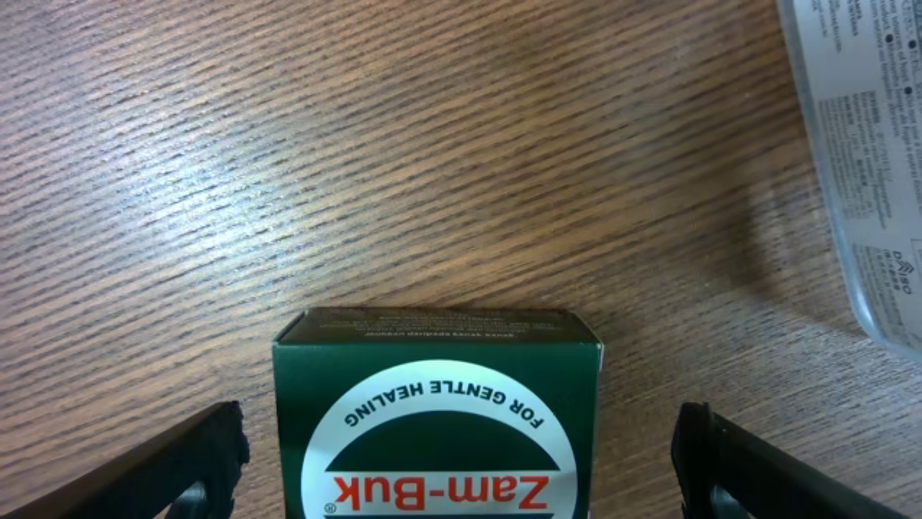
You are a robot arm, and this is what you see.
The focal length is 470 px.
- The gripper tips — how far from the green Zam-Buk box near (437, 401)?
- 0.008 metres.
